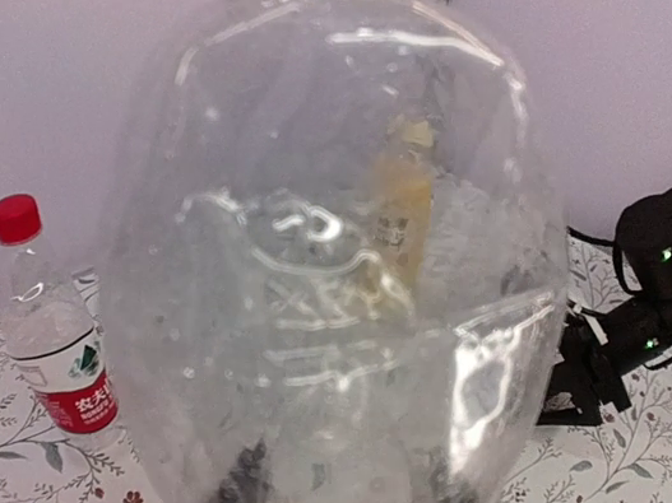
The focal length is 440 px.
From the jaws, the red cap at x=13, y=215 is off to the left as seen in the photo.
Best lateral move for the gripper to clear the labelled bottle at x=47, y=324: right.
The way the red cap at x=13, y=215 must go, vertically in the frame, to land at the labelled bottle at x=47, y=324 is down.
